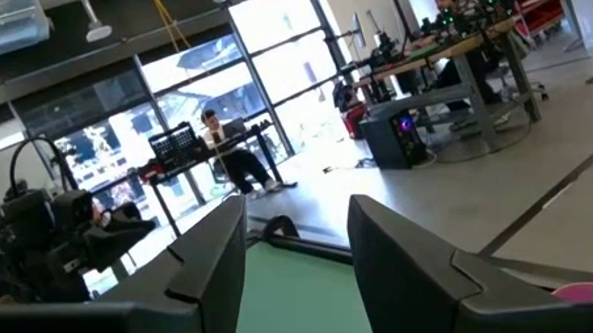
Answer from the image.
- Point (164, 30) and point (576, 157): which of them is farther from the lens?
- Point (164, 30) is deeper.
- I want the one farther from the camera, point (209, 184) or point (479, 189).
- I think point (209, 184).
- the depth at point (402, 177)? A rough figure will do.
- Somewhere near 12 feet.
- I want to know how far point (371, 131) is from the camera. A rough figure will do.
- The camera is 12 feet from point (371, 131).
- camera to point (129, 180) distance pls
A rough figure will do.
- Looks like 15 feet.
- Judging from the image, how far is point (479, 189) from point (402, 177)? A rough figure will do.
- ~3 feet
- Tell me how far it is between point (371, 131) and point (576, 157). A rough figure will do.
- Approximately 5 feet.
